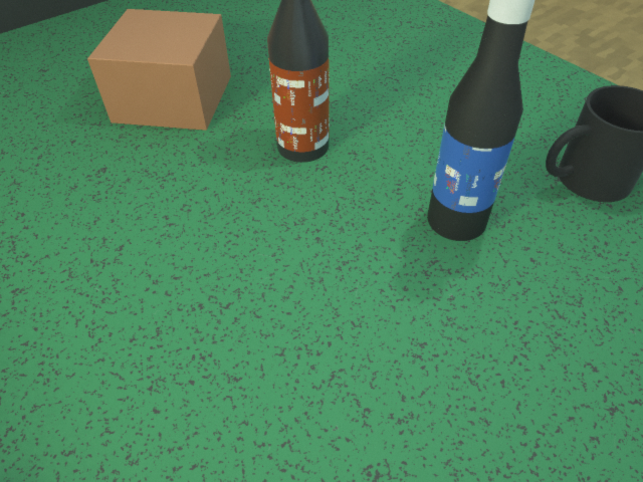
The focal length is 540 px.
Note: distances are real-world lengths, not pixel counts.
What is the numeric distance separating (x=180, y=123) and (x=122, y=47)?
10.2cm

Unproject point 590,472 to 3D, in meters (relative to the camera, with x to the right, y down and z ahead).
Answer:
(0.192, 0.165, 0.383)

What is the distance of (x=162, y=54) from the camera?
0.601 metres

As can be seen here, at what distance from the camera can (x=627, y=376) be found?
0.432 metres

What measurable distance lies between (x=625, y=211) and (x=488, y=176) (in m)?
0.191

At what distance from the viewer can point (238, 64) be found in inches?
29.49

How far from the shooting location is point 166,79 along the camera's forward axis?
23.81 inches

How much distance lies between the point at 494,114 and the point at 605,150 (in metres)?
0.171

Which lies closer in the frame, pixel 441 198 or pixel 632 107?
pixel 441 198

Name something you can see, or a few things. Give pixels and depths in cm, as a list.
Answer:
- bottle [480, 127]: 42.8 cm
- mug [607, 147]: 51.7 cm
- box [162, 68]: 59.5 cm

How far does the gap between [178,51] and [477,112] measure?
0.354 m

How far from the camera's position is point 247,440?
1.318 ft

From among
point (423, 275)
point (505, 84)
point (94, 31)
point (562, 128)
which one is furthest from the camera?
point (94, 31)

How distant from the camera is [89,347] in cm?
45.6

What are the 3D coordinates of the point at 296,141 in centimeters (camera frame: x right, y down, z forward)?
(-2.7, -10.9, 58.8)

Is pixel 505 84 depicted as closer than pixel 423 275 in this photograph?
Yes

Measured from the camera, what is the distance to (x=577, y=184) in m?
0.563

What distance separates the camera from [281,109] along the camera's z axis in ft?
1.857
